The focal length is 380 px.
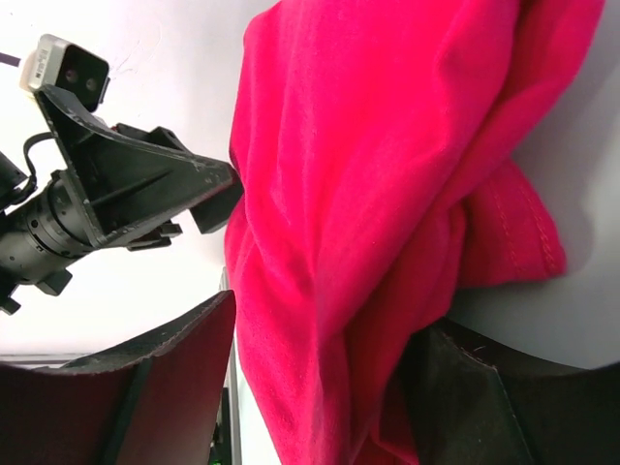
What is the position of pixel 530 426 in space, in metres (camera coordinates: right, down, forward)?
(0.033, 0.029, 0.056)

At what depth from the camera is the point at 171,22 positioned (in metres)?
0.40

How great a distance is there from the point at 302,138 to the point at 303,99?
0.045 feet

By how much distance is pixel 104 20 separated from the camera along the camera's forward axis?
385mm

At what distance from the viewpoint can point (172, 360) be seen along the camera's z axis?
3.37 inches

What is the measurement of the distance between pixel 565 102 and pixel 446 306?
2.54 inches

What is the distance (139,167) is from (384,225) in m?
0.17

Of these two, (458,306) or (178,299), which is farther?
(178,299)

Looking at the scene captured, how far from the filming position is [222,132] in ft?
1.67

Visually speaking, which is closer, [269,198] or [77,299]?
[269,198]

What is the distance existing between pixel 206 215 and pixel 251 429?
0.21 meters

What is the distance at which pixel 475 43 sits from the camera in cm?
8.4

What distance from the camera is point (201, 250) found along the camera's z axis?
672 mm

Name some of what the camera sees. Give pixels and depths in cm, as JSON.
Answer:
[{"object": "red cloth", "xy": [387, 194], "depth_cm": 9.5}]

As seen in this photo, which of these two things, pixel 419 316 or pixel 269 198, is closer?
pixel 419 316

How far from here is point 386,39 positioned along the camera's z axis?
0.10 m

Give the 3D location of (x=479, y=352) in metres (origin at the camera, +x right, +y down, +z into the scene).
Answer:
(0.036, 0.026, 0.082)

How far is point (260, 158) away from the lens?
177 mm
